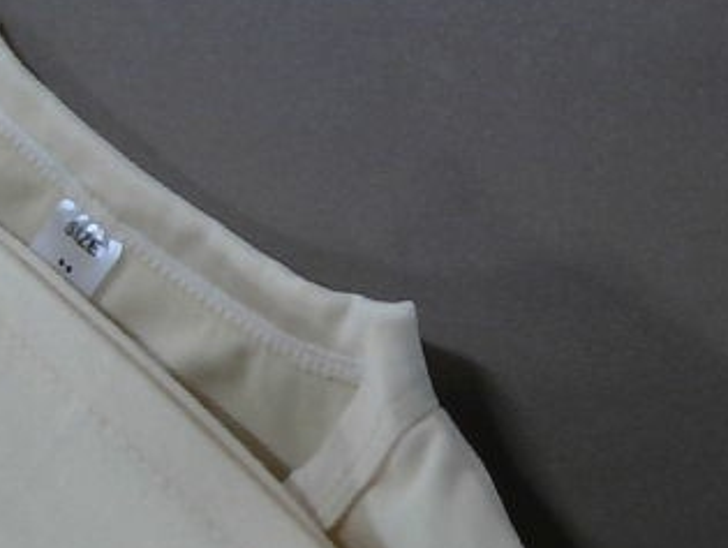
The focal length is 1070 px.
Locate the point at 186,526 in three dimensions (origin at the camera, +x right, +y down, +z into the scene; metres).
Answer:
(-0.033, 0.047, 0.204)

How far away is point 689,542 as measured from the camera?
181mm

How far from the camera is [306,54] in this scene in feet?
0.73

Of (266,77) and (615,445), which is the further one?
(266,77)

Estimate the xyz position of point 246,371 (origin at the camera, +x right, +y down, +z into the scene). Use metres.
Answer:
(-0.023, 0.019, 0.213)

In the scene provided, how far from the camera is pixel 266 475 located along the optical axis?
0.20m

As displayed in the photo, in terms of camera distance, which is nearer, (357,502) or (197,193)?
(357,502)

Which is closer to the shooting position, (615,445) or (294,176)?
(615,445)

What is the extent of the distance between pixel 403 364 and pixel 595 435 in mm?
37

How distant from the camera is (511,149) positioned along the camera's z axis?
201 mm

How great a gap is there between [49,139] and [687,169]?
5.43 inches

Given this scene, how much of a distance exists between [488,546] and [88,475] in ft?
0.28

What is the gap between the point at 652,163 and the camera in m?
0.19

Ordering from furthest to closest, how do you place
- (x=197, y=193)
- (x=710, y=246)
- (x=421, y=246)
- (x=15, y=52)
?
1. (x=15, y=52)
2. (x=197, y=193)
3. (x=421, y=246)
4. (x=710, y=246)

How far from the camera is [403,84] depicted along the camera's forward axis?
8.34 inches

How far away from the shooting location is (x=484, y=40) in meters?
0.20

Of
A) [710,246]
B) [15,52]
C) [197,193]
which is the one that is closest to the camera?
[710,246]

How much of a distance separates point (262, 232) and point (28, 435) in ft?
0.21

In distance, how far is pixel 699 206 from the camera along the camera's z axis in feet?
0.61

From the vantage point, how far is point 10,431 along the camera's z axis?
0.751ft

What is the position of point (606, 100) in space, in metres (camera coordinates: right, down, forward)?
(0.045, -0.032, 0.194)

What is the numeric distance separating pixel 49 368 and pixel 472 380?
89 millimetres

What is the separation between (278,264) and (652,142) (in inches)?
3.05
